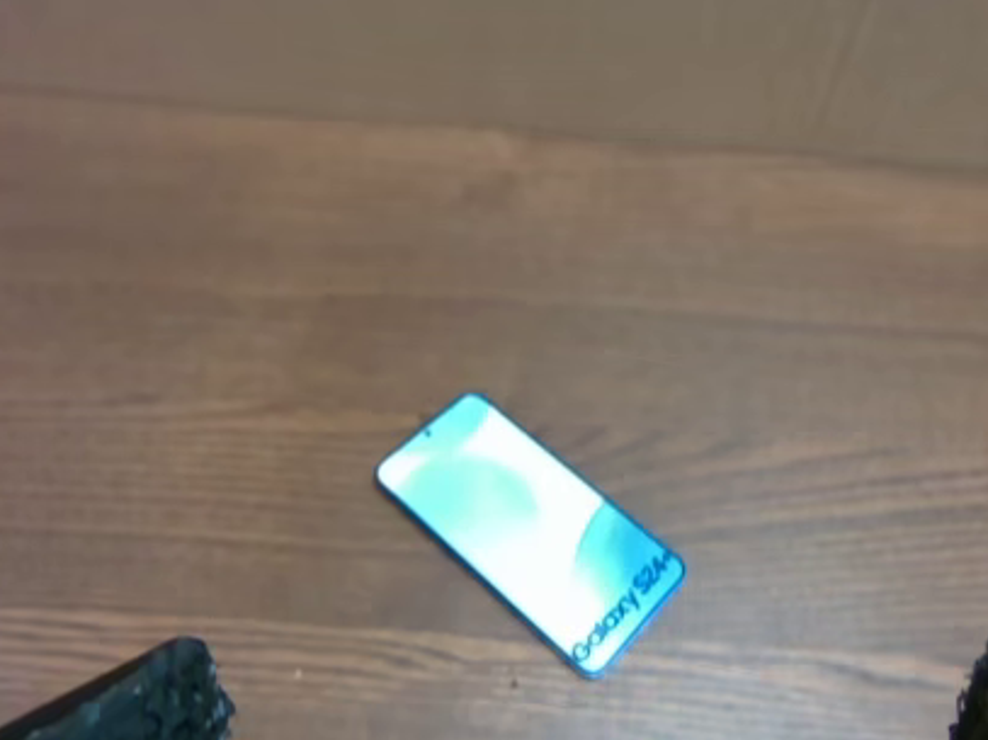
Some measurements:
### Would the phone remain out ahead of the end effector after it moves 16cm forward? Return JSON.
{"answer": true}

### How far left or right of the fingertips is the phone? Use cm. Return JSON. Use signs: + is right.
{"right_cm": -1.3}

